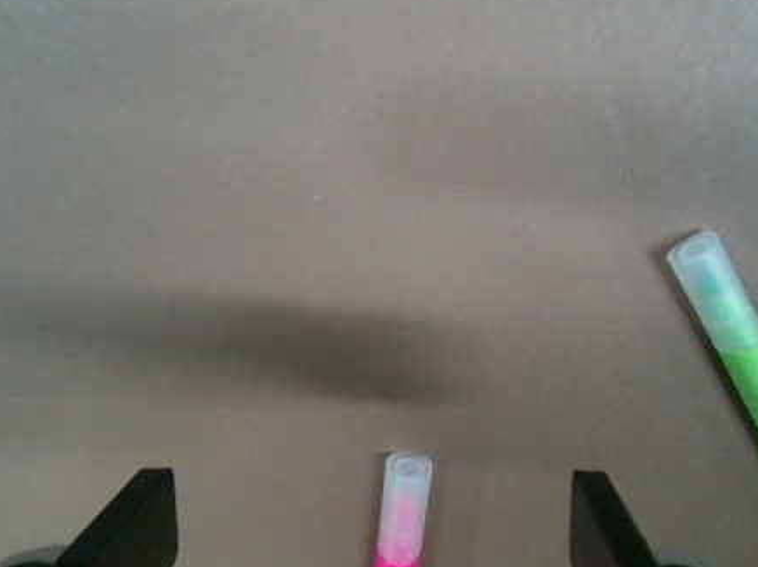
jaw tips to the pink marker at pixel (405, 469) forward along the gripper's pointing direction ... 5.8cm
